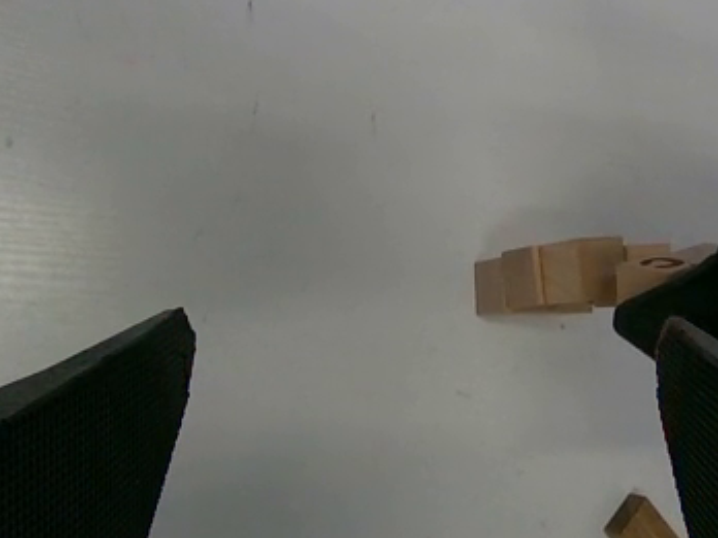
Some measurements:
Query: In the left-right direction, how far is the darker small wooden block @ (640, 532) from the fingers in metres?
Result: 0.115 meters right
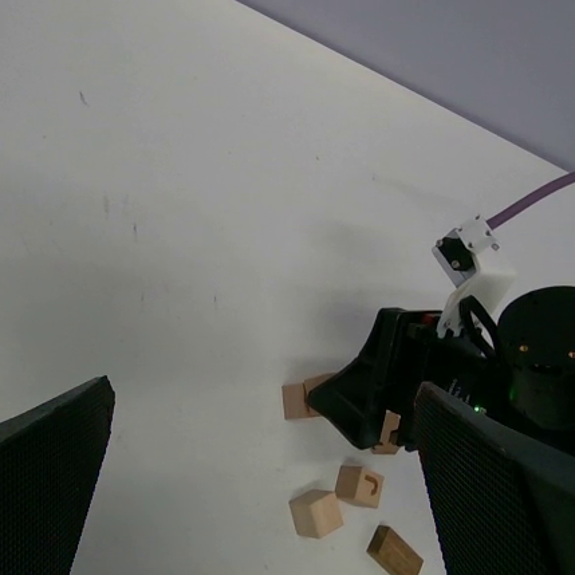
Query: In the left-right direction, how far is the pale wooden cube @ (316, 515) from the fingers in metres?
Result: 0.034 meters right
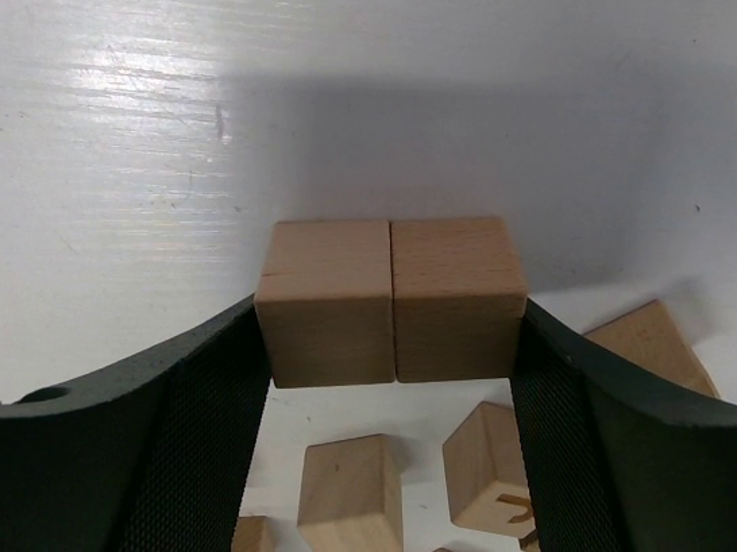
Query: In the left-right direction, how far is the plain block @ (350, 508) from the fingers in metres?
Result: 0.013 meters left
